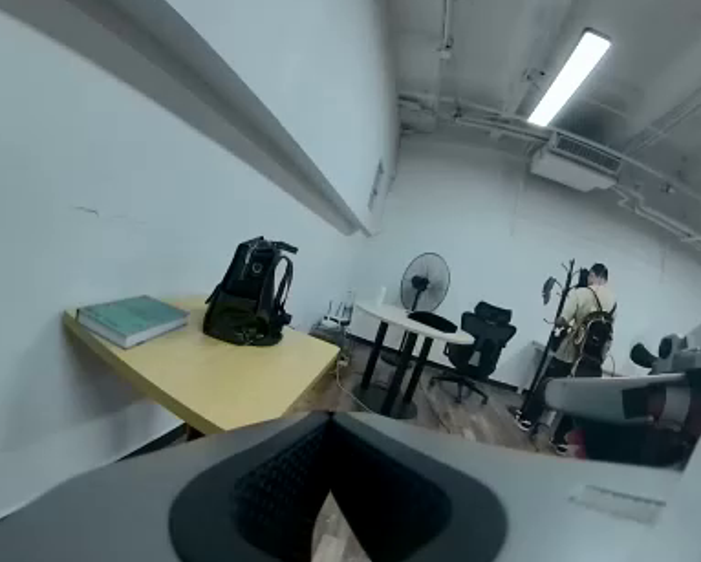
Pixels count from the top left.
Query: Pick the nearer of the spot at pixel (222, 183) and the spot at pixel (518, 374). Format: JSON
Result: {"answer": "spot at pixel (222, 183)"}
Query: Compute the depth of the spot at pixel (319, 398) in camera coordinates. (Unit: centimeters) Roughly is fine. Format: JSON
Result: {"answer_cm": 191}
Query: What depth does the camera see the spot at pixel (432, 130) at in centimeters? Roughly is fine. Format: JSON
Result: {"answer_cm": 321}
Query: Could you estimate how far the spot at pixel (458, 54) is from the camera in centimeters? Roughly is fine. Format: JSON
Result: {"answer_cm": 194}
Query: checking depth order, the spot at pixel (363, 213) or the spot at pixel (460, 387) nearer the camera? Format: JSON
Result: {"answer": "spot at pixel (363, 213)"}
Query: Kindly provide the distance between the spot at pixel (319, 398) and the spot at pixel (458, 54). (Unit: centimeters) Roughly is fine. Format: JSON
Result: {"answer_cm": 305}
Query: Checking: how far is the spot at pixel (432, 130) from the spot at pixel (518, 374) in centimeters? Roughly is fine. Format: JSON
Result: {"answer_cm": 328}
